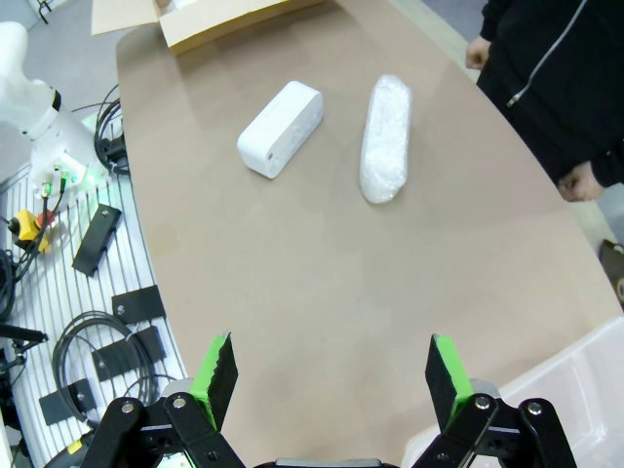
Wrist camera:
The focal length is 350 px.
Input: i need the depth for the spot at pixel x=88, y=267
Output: The camera sees the spot at pixel x=88, y=267 at a depth of 60.5 cm.
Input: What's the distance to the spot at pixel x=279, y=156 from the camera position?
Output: The spot at pixel x=279, y=156 sits 46.4 cm from the camera.
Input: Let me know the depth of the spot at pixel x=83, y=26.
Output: From the viewpoint of this photo, the spot at pixel x=83, y=26 is 228.3 cm away.
